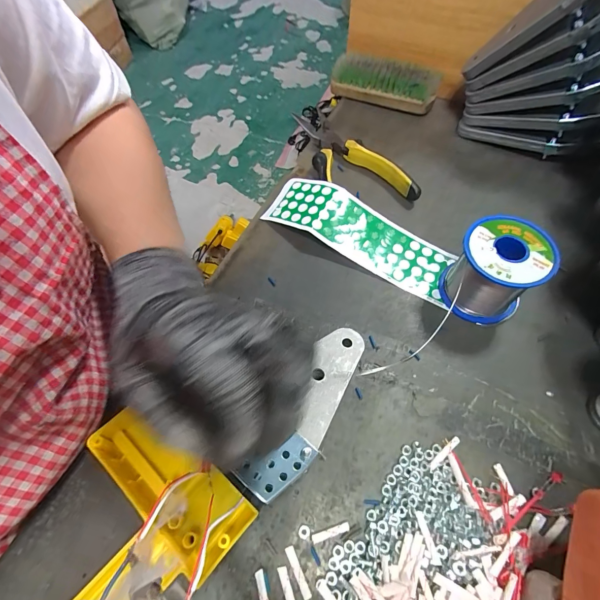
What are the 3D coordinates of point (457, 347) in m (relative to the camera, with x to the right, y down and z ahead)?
(0.135, 0.041, 0.274)

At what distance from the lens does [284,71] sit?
2050 millimetres

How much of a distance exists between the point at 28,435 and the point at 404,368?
0.859ft

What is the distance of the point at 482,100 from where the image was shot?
0.367m

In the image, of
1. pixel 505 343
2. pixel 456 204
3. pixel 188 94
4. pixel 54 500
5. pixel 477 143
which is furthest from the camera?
pixel 188 94

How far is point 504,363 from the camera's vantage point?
10.48 inches

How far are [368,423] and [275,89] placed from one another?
2102 mm

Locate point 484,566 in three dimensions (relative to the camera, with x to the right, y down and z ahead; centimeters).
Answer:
(11.1, 16.1, 19.0)

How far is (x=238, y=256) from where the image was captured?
325 millimetres

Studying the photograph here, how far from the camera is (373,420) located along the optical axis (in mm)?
246

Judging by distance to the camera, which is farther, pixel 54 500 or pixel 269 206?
pixel 269 206

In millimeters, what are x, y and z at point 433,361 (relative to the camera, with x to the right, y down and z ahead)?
(112, 52, 268)

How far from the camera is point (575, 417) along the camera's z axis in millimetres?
244

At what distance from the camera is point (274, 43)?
7.302ft

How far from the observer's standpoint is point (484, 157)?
1.267 feet

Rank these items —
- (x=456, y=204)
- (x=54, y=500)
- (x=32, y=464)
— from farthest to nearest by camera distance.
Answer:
(x=456, y=204) > (x=54, y=500) > (x=32, y=464)

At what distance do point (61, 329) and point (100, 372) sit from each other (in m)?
0.060

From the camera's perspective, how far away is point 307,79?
1997mm

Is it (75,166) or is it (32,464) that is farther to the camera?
(75,166)

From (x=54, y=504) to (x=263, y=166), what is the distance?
154.1 cm

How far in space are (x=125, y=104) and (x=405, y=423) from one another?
1.142 ft

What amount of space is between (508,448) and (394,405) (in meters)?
0.085

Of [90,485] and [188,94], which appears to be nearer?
[90,485]
